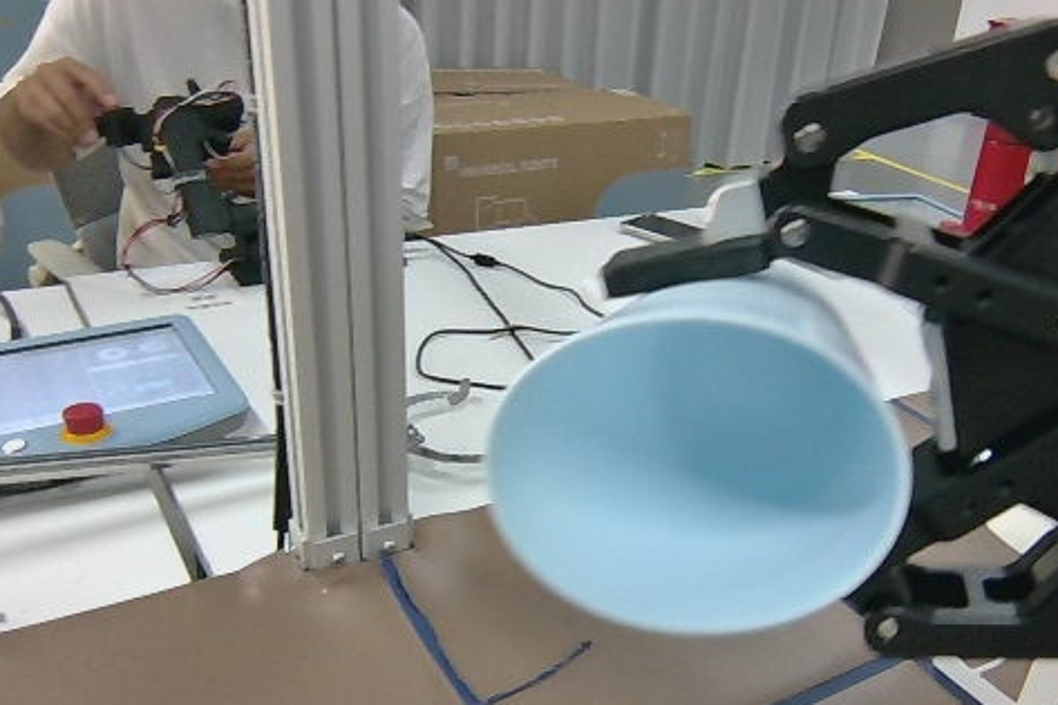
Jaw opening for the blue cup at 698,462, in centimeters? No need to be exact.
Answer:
Approx. 8 cm
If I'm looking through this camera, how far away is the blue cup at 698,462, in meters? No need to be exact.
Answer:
Approx. 0.23 m
